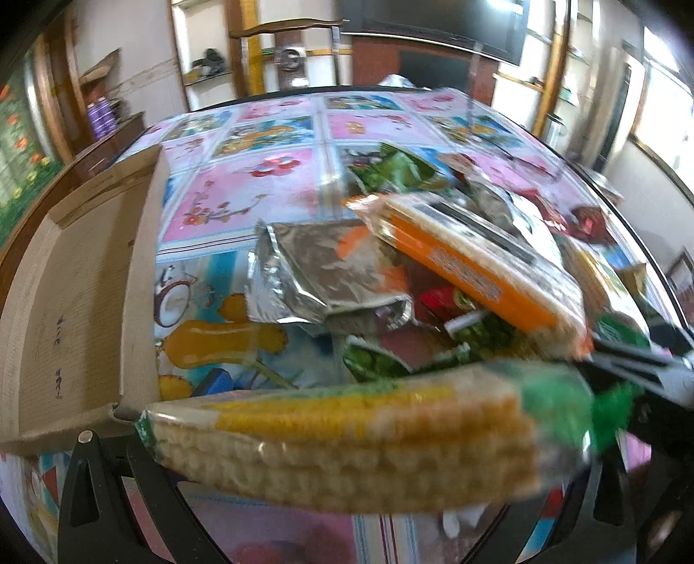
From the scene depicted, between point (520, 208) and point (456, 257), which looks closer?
point (456, 257)

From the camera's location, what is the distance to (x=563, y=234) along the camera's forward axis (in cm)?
15.3

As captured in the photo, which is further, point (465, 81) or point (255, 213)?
point (465, 81)

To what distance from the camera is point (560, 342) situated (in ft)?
0.25

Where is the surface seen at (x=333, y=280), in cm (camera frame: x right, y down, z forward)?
(-0.5, -0.5, 11.6)

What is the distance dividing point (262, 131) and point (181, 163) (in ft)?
0.39

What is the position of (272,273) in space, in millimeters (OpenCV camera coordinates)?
(-34, -9, 121)

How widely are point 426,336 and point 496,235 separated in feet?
0.20

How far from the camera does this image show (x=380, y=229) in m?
0.12

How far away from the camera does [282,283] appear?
0.384 feet

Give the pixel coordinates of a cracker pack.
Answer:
[347,442]

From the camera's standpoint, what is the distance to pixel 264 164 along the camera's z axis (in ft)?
0.76

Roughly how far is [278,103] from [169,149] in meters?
0.22

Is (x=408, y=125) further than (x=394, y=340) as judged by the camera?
Yes

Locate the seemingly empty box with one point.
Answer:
[77,311]

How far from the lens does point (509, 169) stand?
0.792 feet

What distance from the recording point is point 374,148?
0.25m

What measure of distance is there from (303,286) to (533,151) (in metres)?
0.37

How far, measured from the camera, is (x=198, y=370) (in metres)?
0.11
